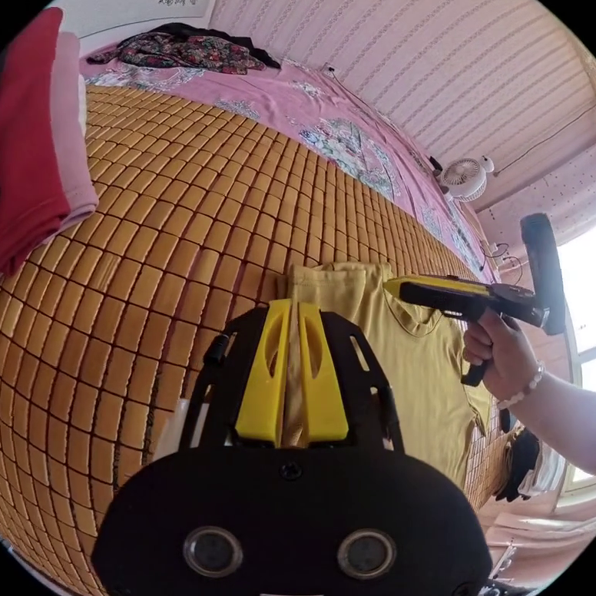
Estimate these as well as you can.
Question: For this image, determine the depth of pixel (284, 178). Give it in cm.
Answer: About 31.0 cm

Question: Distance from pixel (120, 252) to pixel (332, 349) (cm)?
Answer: About 21.3 cm

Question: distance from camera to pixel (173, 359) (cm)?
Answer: About 16.4 cm

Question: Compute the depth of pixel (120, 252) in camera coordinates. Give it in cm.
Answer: About 16.6 cm

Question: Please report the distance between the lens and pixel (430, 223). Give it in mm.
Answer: About 561 mm

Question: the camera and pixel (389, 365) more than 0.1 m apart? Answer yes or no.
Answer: Yes

